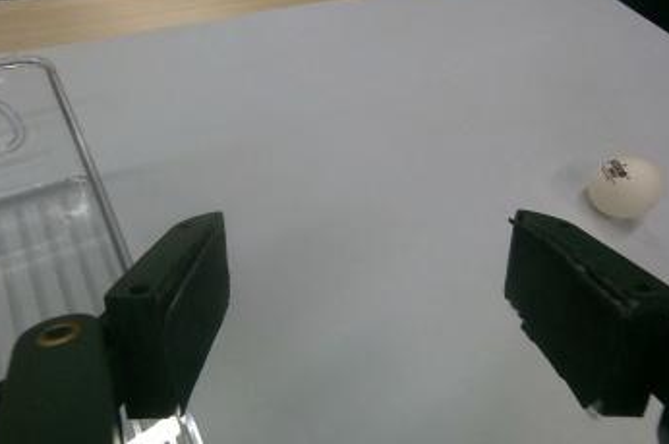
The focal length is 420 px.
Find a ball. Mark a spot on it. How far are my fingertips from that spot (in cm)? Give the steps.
Where the fingertips would meet: pixel (362, 240), depth ≈ 11.4 cm
Ball: pixel (625, 186), depth ≈ 25.5 cm
Ahead = object depth − fingertip depth = 25.5 − 11.4 = 14.1 cm
Right of the fingertips ≈ 17.3 cm
Down from the fingertips ≈ -2.4 cm
Total distance = √(ahead² + right² + down²) = √(14.1² + 17.3² + (-2.4)²) = 22.4 cm
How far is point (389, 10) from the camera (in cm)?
38.3
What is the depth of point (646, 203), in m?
0.256
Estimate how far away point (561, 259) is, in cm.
7.9
